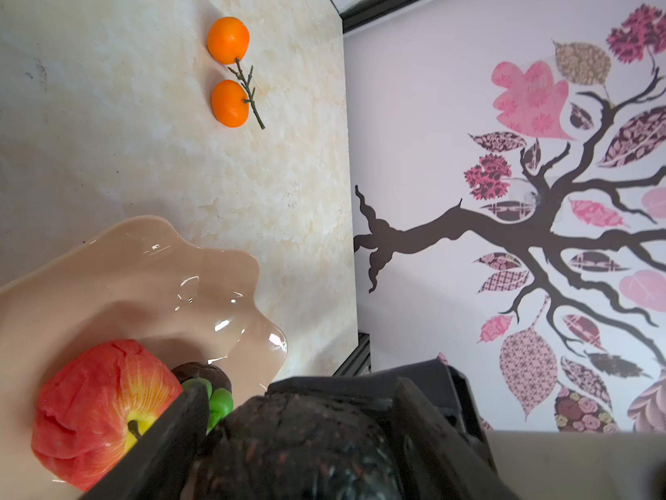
Q: For this frame, decide whether the end effector is aligned with the peach-pink fruit bowl located at (152, 282) to within 50 millimetres. Return JSON.
A: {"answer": false}
Q: Could you estimate how far the dark bumpy avocado located at (295, 446) is from the fingertips of the gripper? (in millimetres) Return JSON.
A: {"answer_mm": 25}
Q: how far is the peach-pink fruit bowl located at (152, 282) in front of gripper along the direction its pointing
(in millimetres) Return JSON.
A: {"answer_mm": 105}
